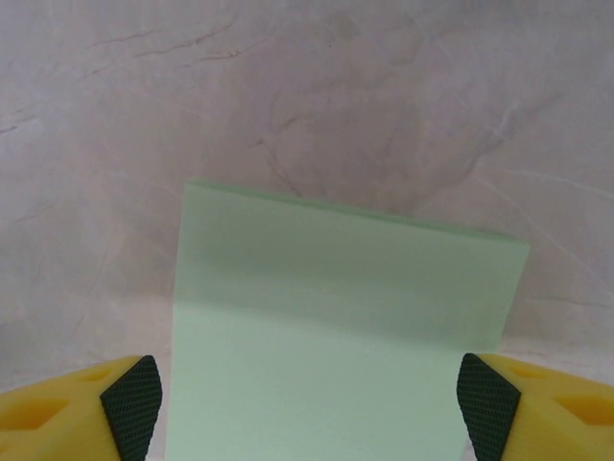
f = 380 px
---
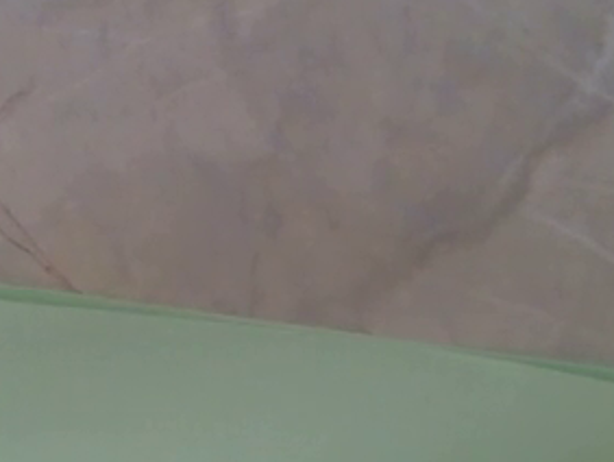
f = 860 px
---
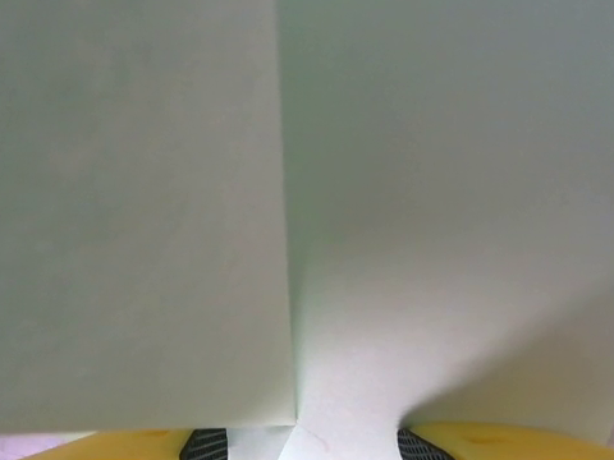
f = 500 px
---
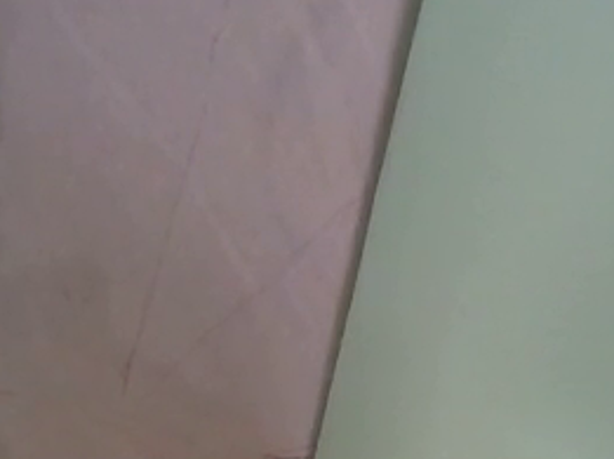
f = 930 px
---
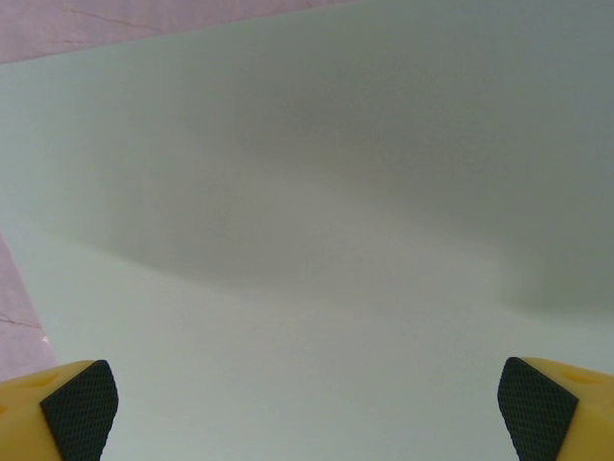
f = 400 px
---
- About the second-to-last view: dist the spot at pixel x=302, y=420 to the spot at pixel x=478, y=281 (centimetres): 2.2
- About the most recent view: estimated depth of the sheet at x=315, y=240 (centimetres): 10.8
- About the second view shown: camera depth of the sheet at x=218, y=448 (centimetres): 9.1
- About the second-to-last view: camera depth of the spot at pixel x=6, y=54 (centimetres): 6.8
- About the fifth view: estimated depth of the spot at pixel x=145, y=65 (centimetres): 9.5
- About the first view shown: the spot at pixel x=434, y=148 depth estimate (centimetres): 9.7
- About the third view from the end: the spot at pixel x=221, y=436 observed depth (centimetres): 9.1
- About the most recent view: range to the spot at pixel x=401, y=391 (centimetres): 12.3
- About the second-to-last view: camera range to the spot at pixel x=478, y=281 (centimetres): 9.0
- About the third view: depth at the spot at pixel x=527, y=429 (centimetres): 7.2
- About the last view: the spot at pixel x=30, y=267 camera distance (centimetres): 12.1
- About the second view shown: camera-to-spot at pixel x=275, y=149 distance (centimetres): 8.1
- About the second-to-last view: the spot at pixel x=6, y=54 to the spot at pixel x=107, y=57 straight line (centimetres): 0.7
